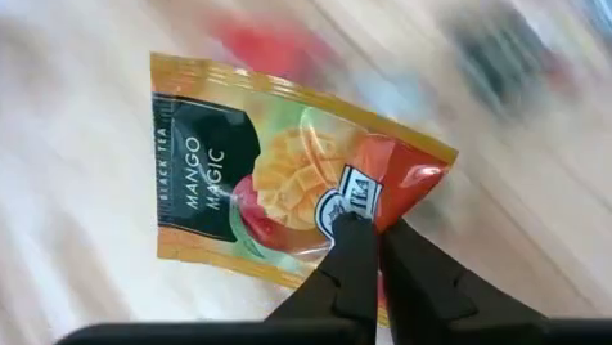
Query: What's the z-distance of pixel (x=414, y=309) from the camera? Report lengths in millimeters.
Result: about 71 mm
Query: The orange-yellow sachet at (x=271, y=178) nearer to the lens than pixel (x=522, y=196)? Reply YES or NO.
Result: YES
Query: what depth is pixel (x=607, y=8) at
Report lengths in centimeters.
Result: about 15.3 cm
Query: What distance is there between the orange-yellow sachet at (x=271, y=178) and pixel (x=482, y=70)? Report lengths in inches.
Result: about 4.6 in
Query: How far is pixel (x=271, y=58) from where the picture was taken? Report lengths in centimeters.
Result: about 22.3 cm
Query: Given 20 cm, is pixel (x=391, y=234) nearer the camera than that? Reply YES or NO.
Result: YES
